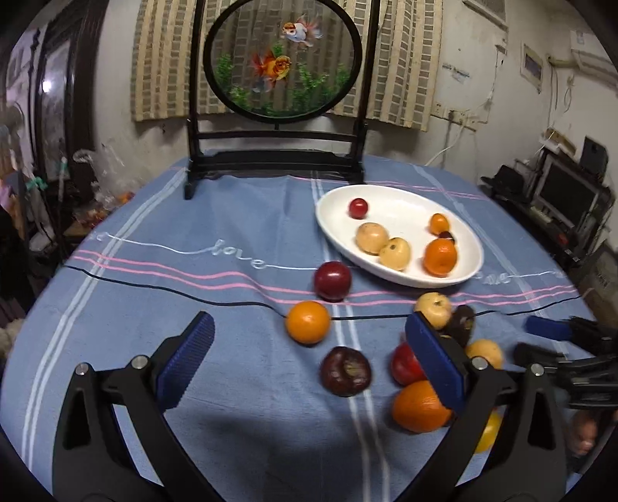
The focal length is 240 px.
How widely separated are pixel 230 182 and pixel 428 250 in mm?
371

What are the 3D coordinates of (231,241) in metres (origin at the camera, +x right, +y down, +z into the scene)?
(-0.098, -0.004, 0.290)

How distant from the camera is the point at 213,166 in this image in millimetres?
444

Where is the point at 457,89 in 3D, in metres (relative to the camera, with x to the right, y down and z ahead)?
(0.782, -0.818, 0.867)

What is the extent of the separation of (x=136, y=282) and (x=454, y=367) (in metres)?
0.285

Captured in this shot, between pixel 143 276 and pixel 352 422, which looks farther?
pixel 143 276

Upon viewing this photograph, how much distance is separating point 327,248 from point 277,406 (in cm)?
19.9

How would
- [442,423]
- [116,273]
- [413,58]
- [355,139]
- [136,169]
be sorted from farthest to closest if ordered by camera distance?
[136,169], [413,58], [355,139], [116,273], [442,423]

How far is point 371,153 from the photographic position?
3.608 feet

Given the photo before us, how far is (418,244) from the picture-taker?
0.328 metres

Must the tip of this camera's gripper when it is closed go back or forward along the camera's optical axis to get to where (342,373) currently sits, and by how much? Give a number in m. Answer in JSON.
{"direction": "forward", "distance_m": 0.027}

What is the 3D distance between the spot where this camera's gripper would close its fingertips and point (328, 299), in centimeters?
11.2

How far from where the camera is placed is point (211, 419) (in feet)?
0.415

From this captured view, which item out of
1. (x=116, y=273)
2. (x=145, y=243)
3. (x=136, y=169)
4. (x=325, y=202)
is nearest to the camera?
(x=116, y=273)

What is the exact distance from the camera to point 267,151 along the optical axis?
0.452 meters

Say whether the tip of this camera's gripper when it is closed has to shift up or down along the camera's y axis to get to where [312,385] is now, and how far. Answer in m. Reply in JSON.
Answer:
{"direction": "down", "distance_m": 0.074}

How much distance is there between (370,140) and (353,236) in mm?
922

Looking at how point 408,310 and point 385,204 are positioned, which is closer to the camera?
point 408,310

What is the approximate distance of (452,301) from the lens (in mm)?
244

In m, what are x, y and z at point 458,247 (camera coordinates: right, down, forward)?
(0.238, 0.004, 0.324)

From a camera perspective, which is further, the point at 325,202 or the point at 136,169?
the point at 136,169

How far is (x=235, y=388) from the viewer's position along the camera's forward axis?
5.94 inches

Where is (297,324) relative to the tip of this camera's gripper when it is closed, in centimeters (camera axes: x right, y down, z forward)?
(-0.9, 2.9, 5.1)

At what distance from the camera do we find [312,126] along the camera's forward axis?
3.329 feet

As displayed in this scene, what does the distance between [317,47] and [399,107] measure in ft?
2.153

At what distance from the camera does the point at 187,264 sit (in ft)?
0.821

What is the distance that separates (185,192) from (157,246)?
15.8 centimetres
